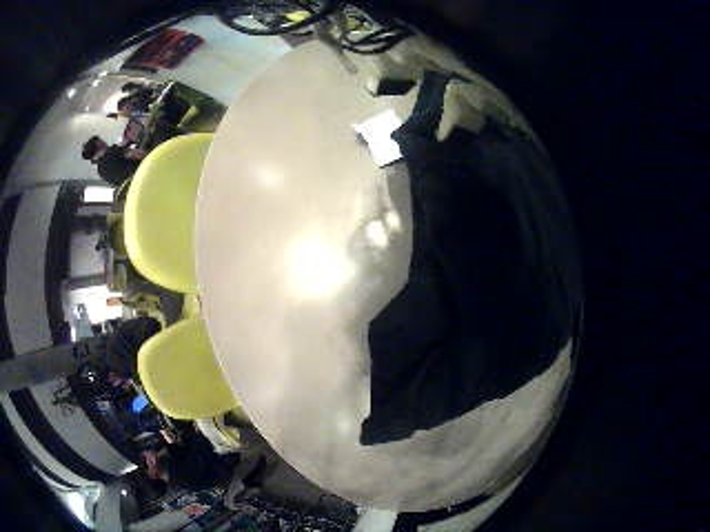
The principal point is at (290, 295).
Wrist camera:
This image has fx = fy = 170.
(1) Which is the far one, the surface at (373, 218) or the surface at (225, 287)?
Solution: the surface at (225, 287)
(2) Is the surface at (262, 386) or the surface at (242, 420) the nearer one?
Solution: the surface at (262, 386)
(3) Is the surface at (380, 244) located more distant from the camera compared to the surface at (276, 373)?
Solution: no
